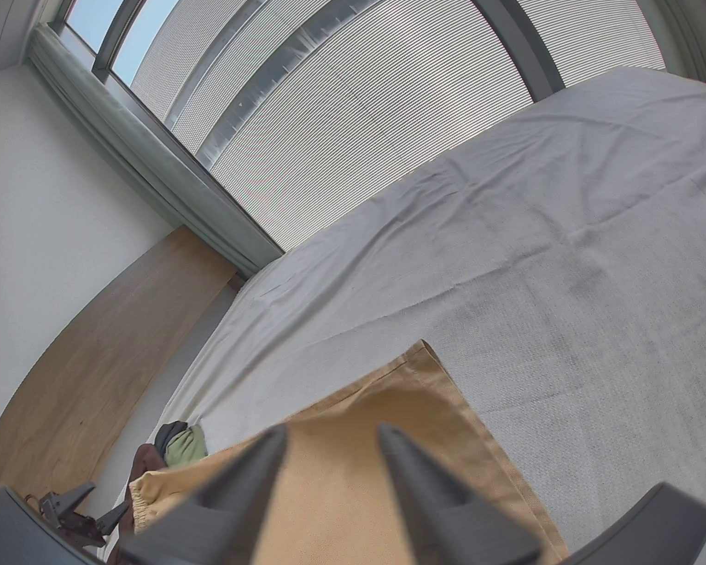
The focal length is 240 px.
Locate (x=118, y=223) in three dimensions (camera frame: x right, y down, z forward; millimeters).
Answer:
(-1088, -302, 799)

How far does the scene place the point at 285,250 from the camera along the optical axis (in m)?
1.134

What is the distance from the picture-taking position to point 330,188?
938mm

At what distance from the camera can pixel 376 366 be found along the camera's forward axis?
25.4 cm

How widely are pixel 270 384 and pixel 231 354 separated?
280 mm

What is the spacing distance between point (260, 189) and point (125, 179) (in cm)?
78.2

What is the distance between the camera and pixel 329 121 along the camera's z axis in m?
0.780

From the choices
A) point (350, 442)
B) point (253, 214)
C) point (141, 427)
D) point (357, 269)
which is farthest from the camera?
point (253, 214)

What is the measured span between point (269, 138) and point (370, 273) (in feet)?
2.547

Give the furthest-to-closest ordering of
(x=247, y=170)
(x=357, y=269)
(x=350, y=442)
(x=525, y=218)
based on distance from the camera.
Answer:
(x=247, y=170) → (x=357, y=269) → (x=525, y=218) → (x=350, y=442)

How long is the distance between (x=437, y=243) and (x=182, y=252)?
1.139 m

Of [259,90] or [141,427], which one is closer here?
[141,427]

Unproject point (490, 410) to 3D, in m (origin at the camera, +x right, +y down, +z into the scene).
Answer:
(0.104, 0.092, 0.150)

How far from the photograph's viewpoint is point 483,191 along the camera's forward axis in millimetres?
383

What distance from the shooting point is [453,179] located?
505mm

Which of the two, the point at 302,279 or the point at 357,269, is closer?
the point at 357,269

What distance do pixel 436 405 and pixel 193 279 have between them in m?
1.150

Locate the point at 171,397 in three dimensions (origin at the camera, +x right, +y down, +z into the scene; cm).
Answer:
(-66.8, 41.9, 67.3)

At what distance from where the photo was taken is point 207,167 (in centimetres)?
95.3

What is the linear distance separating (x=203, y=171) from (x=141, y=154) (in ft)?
1.029

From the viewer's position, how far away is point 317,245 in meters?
0.811

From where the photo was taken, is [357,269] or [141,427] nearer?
[357,269]

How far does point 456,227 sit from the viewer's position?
0.359m
